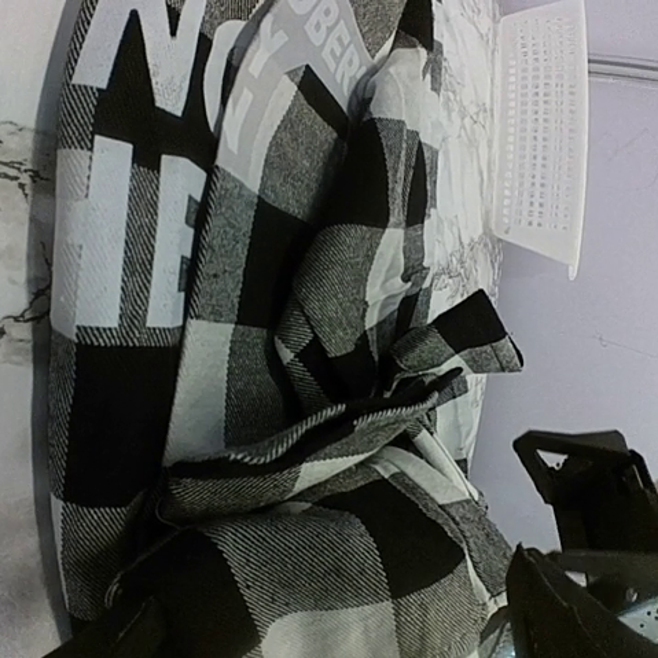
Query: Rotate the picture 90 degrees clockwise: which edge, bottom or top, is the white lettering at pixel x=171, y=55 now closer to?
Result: Top.
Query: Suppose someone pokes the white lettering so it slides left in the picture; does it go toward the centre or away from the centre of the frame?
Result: Away from the centre.
